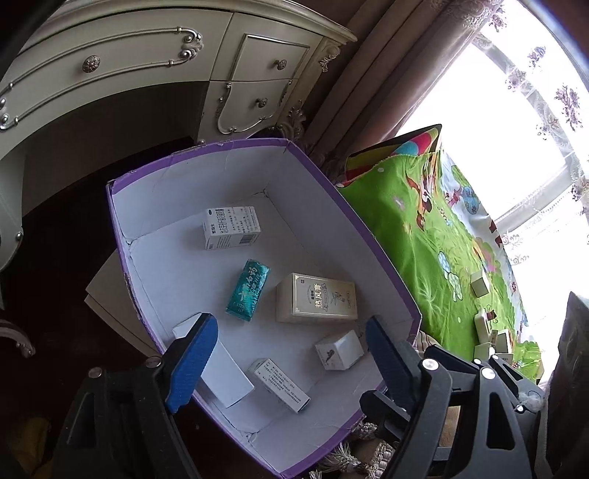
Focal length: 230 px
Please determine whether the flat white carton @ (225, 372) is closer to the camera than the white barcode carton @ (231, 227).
Yes.
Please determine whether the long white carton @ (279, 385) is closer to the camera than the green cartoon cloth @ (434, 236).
Yes.
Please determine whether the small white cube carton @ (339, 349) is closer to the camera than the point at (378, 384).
No.
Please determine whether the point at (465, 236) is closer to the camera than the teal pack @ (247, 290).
No.
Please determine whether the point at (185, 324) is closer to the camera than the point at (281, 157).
Yes.
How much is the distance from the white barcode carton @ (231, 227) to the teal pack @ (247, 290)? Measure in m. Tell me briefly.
The Euclidean distance from the white barcode carton @ (231, 227) to the teal pack @ (247, 290) measures 0.080 m.
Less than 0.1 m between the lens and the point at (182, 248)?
No.
